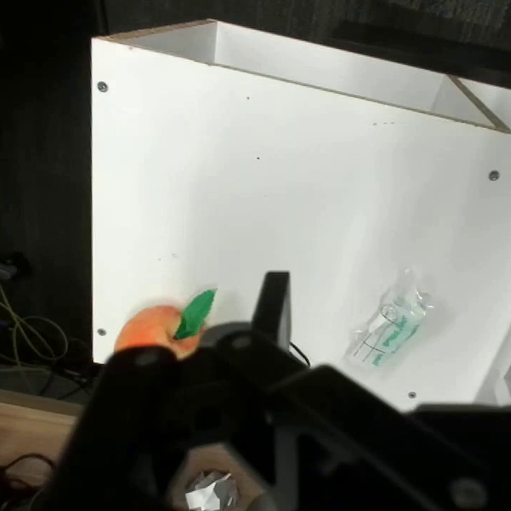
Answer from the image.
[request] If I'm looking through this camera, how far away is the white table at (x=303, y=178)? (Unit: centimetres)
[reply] 39.4 cm.
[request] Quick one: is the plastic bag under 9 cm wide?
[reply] Yep.
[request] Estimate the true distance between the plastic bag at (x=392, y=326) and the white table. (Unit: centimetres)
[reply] 15.0 cm.
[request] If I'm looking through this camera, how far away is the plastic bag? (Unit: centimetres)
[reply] 44.7 cm.
